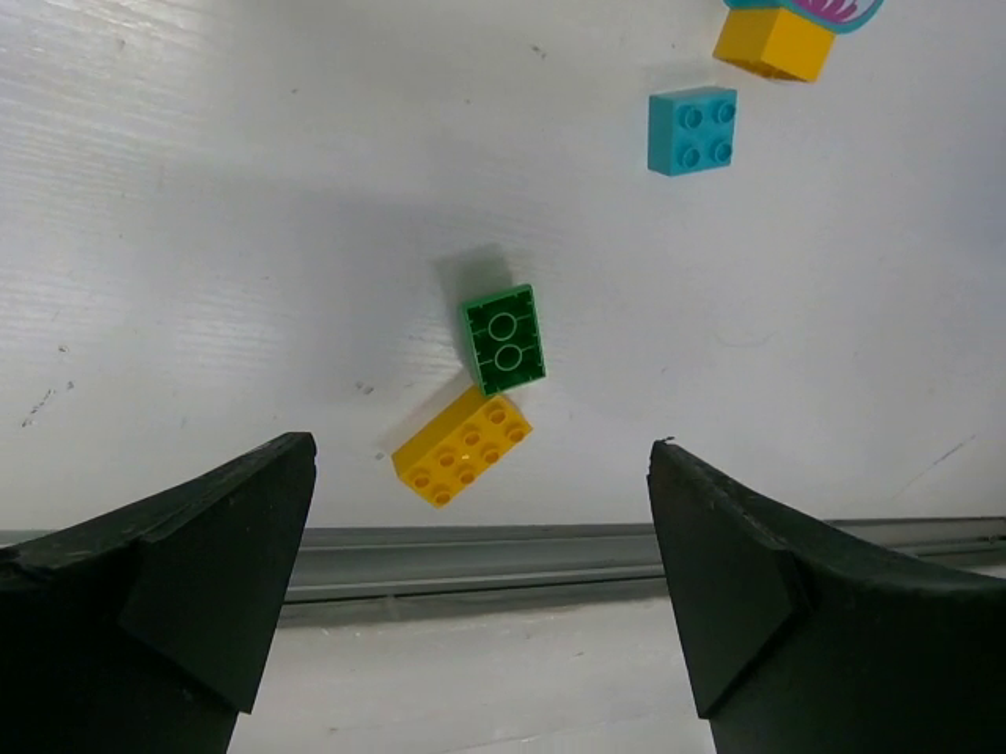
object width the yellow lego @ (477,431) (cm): 3.6
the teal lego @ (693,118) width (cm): 3.6
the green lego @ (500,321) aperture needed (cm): 3.1
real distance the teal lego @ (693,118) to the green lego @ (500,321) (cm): 11.8
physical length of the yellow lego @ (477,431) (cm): 6.3
